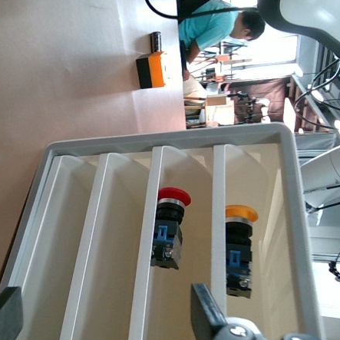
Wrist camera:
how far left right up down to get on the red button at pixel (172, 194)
Shift 0.057 m to the right and 0.035 m up.
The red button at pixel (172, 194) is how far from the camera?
That's 0.308 m.
